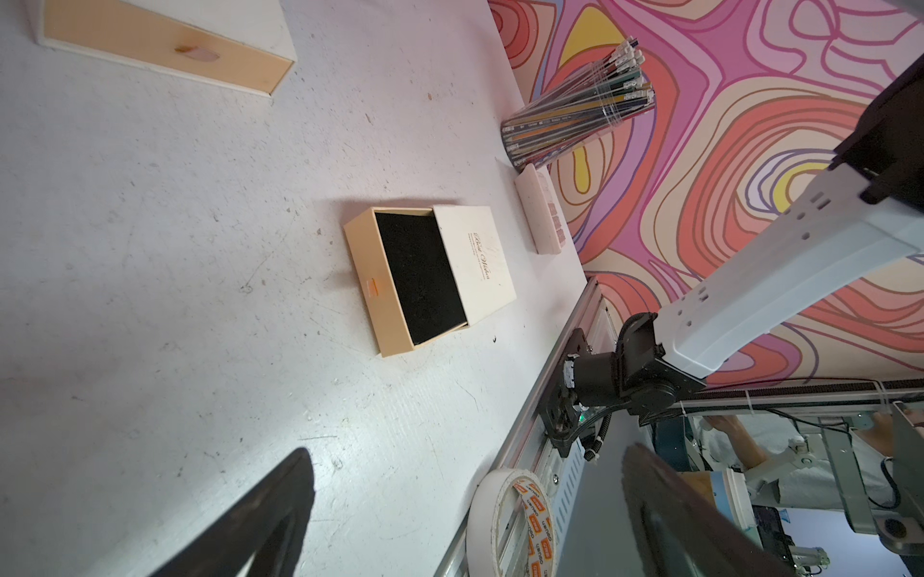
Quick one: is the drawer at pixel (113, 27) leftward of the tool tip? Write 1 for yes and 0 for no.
1
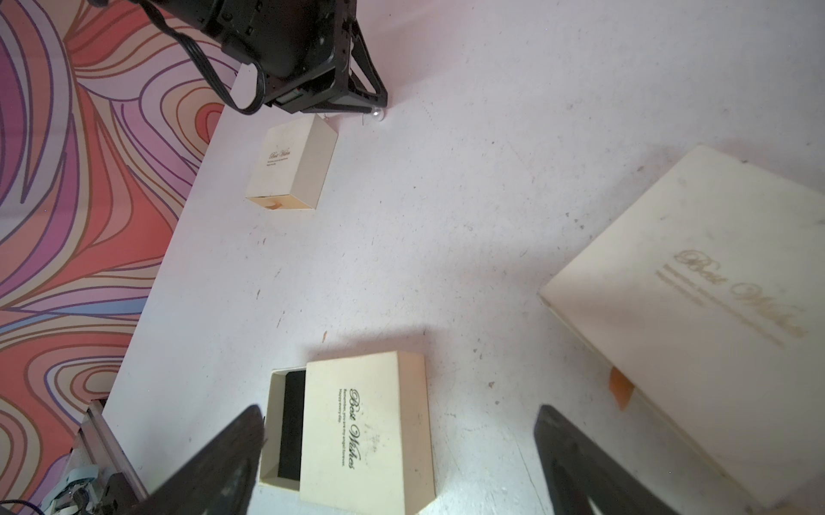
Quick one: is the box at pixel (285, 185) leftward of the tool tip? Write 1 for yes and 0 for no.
1
